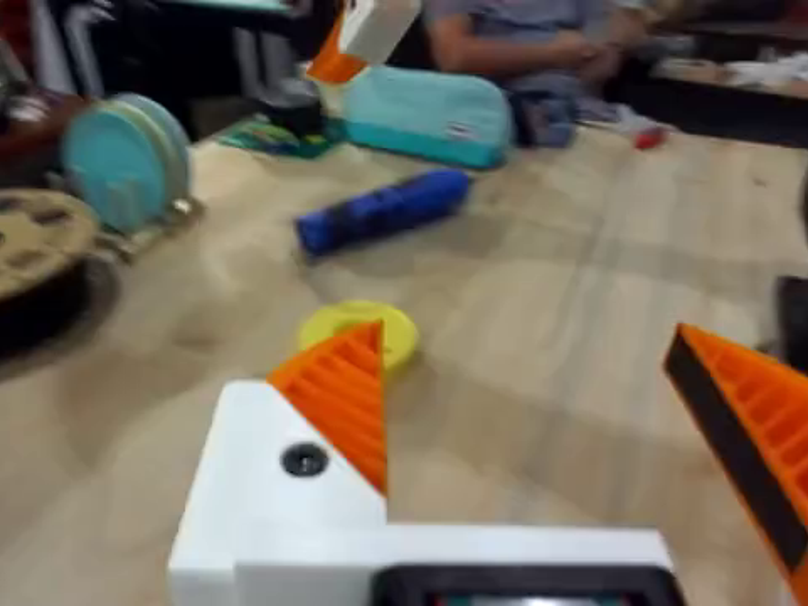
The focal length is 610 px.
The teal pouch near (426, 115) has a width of 103 millimetres.
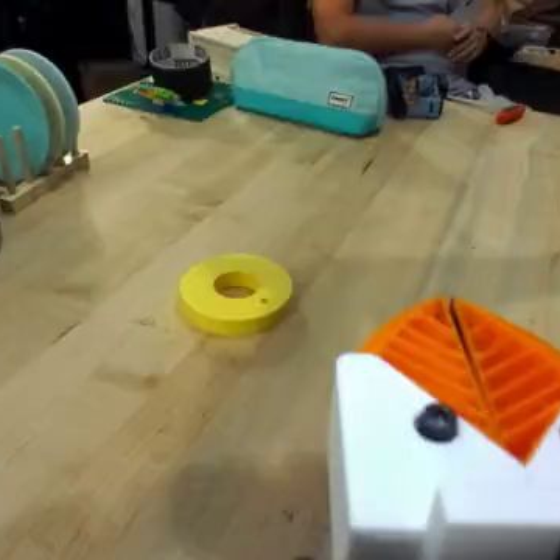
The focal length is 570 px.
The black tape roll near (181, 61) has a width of 81 millimetres.
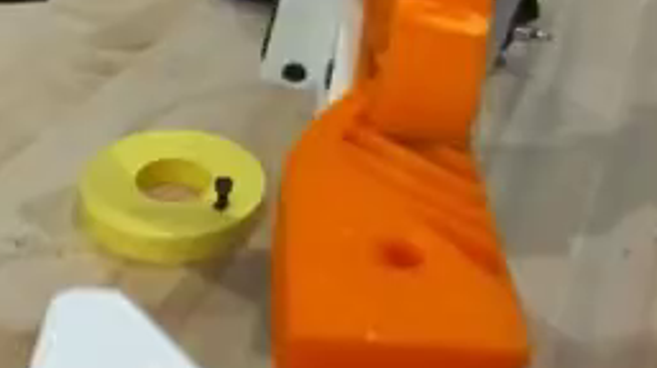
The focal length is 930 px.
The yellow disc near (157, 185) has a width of 85 millimetres.
